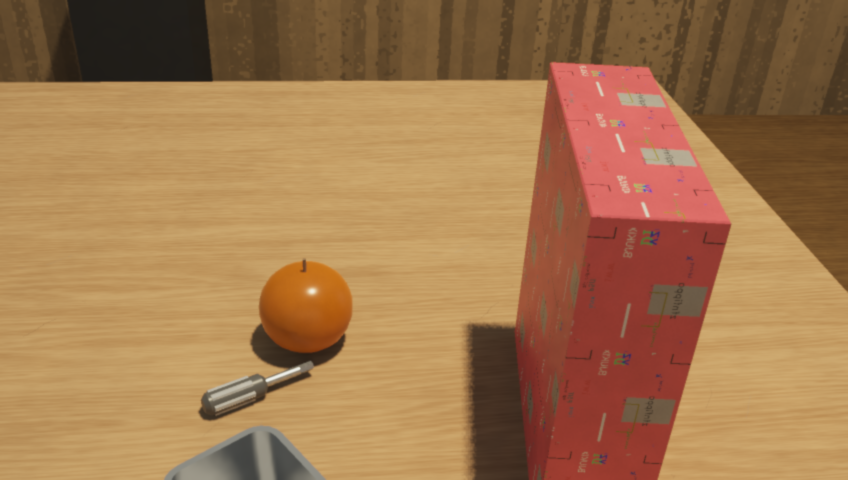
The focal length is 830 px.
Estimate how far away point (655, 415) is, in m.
0.414
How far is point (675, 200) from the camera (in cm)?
36.6
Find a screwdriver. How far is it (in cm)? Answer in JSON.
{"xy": [245, 390], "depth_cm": 53.5}
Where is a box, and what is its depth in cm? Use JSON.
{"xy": [611, 276], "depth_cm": 36.9}
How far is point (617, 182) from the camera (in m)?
0.378
